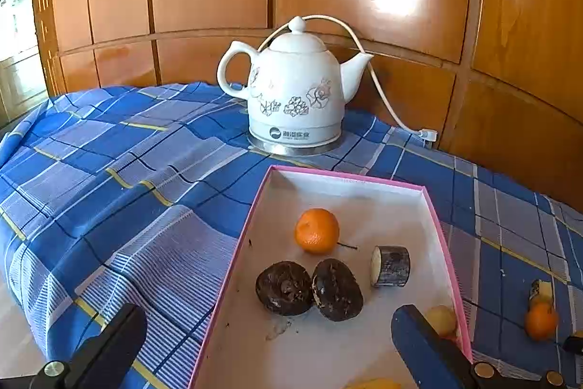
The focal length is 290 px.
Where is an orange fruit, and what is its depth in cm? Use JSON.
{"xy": [317, 229], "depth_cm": 25.3}
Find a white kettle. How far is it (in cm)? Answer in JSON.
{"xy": [298, 89], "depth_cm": 36.2}
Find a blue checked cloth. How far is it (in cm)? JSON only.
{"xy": [163, 159], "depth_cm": 40.6}
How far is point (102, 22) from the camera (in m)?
0.713
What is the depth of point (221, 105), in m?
0.564
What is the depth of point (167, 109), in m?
0.595
